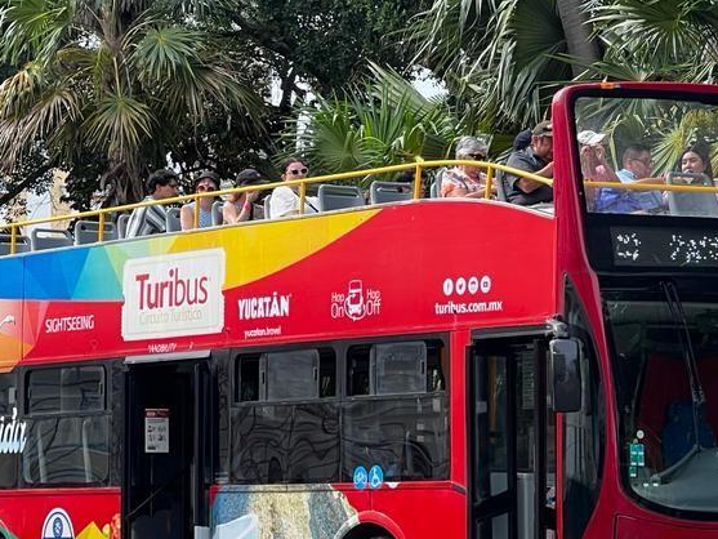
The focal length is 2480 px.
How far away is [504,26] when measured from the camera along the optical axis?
22.6 m

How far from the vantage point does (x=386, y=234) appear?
1793 cm

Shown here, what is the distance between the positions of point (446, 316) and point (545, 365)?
3.36 ft

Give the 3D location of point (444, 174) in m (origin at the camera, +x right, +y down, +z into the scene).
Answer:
(0.61, -0.68, 17.85)

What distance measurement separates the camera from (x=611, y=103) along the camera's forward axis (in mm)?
16857

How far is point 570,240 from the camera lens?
53.5 ft

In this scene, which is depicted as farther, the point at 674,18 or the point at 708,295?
the point at 674,18

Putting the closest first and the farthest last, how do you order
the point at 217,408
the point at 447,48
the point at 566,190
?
1. the point at 566,190
2. the point at 217,408
3. the point at 447,48

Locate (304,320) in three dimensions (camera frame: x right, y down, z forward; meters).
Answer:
(-0.41, 0.38, 18.58)

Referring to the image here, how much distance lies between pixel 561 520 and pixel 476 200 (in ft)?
7.80

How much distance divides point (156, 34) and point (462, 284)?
790cm

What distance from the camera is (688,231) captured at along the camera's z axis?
16734 millimetres

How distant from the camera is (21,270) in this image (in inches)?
861

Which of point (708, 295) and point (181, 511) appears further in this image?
point (181, 511)

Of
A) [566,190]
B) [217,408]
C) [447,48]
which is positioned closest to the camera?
[566,190]

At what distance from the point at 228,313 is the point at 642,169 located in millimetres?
4010

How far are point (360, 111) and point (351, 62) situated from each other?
201 inches

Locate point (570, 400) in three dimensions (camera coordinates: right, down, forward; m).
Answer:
(1.35, 0.83, 15.76)

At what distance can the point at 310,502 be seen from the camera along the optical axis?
18514 millimetres

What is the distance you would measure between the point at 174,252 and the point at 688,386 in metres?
5.21

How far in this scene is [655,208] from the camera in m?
16.7

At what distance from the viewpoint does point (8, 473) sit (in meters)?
21.9

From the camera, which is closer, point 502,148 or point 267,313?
point 267,313
